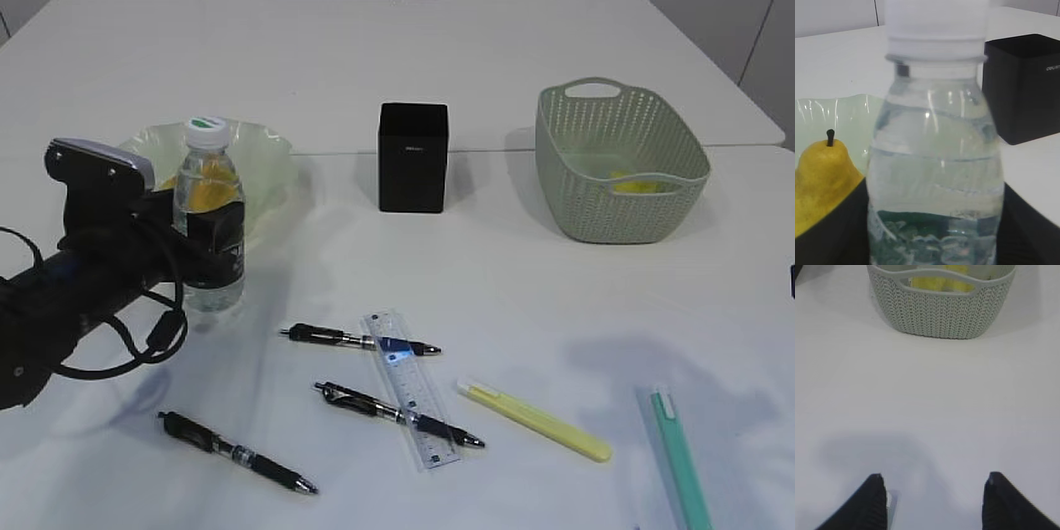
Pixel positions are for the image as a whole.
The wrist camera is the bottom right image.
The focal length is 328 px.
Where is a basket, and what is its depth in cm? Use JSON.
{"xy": [943, 298], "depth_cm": 31.7}
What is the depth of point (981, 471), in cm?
30.4
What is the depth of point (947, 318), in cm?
34.4
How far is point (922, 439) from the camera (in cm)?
31.9
